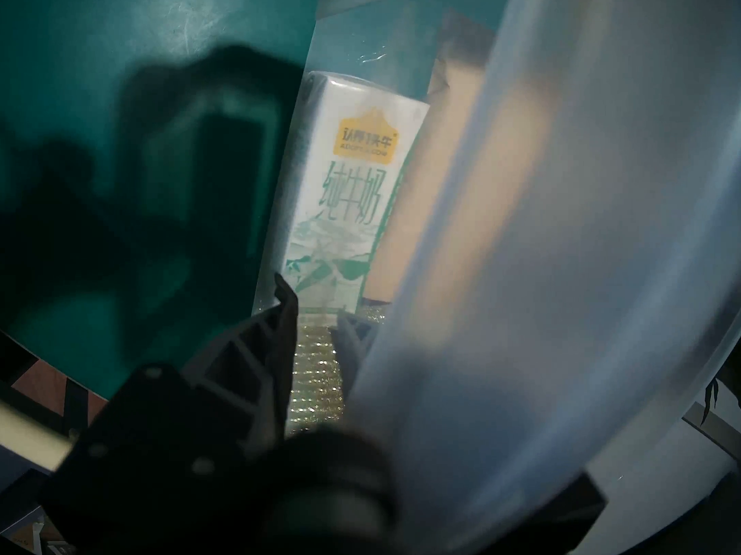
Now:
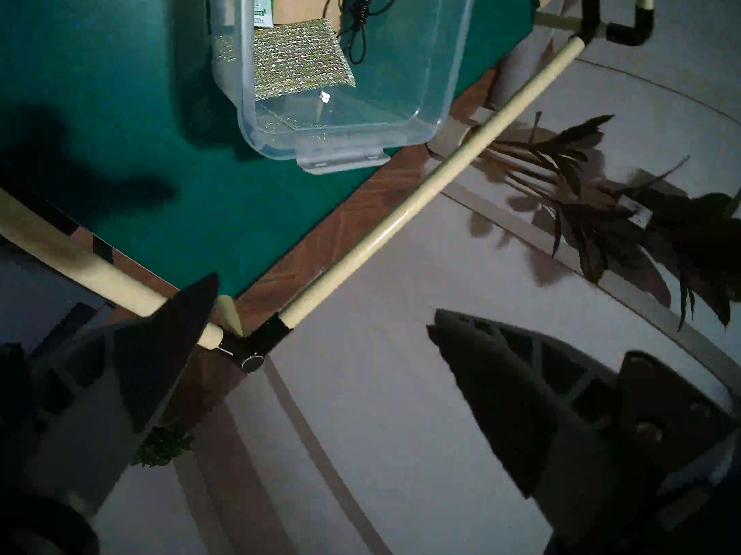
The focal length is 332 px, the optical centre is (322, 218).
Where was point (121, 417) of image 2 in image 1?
on the gripper
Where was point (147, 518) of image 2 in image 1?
out of view
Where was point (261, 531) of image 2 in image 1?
out of view
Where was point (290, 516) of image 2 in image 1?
out of view
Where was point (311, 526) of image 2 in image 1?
out of view
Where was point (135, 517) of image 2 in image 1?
out of view
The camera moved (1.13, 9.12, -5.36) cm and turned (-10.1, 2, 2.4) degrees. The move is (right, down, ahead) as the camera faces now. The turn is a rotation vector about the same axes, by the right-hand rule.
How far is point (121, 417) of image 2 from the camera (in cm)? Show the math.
Match in image 1: it moves with the camera, so can't triangulate
Depth by eye ≈ 6.5 cm
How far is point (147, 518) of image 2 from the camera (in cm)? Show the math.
Match in image 1: out of view, so can't triangulate
Depth by eye ≈ 161.4 cm
